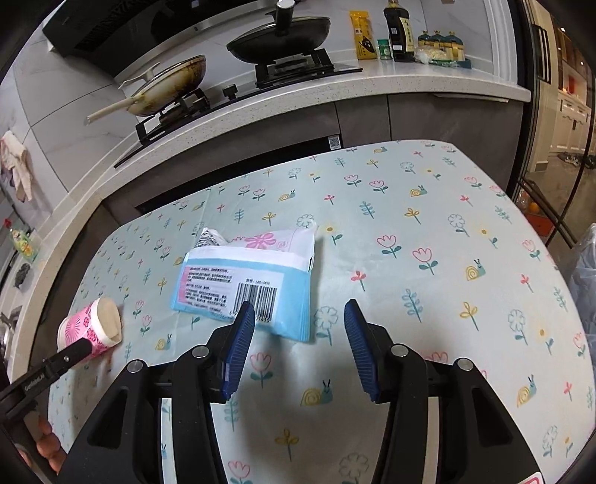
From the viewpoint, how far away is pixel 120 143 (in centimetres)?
68.5

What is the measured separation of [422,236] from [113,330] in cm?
31.4

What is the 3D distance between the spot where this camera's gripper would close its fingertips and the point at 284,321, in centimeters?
1.3

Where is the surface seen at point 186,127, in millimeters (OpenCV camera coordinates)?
(-270, -293, 445)

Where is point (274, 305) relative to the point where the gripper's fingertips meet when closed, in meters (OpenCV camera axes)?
(-0.016, -0.002, 0.010)

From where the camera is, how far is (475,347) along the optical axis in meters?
0.101

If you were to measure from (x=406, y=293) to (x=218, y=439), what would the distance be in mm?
159

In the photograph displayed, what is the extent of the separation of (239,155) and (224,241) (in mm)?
352

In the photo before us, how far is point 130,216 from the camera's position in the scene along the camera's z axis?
561 millimetres

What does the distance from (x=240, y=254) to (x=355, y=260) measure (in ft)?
0.276

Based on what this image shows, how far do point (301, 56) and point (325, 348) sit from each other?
2.551ft

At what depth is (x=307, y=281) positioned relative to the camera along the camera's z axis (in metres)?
0.145

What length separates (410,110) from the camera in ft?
1.352

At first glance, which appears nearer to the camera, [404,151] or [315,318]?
[315,318]

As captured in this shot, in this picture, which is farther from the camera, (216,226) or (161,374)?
(216,226)

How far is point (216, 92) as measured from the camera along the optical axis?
774 mm

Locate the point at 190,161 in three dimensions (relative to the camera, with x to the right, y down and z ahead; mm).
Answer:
(-256, -209, 470)

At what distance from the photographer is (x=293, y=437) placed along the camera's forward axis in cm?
10.0

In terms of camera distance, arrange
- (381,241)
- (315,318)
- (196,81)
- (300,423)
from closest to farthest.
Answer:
(300,423), (315,318), (381,241), (196,81)

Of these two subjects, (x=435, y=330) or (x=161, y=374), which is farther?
(x=435, y=330)

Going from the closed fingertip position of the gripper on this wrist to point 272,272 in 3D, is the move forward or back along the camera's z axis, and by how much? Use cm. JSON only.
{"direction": "forward", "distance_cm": 1.9}

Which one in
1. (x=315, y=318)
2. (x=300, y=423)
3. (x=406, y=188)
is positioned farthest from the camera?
(x=406, y=188)

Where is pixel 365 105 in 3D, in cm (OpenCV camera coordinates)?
(14.2, -31.0, 41.0)

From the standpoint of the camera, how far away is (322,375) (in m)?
0.123

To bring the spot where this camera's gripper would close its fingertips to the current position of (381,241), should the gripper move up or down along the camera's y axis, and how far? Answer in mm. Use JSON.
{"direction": "up", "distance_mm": 44}

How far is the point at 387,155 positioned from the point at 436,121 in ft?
1.138

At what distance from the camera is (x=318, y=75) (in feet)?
1.419
